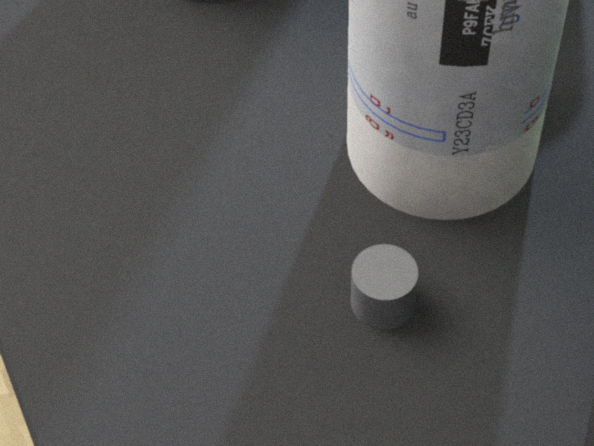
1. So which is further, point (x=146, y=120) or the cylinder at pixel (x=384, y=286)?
point (x=146, y=120)
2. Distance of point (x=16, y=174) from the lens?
521 millimetres
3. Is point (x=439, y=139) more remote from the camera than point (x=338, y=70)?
no
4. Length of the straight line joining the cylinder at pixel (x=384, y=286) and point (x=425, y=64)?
81 millimetres
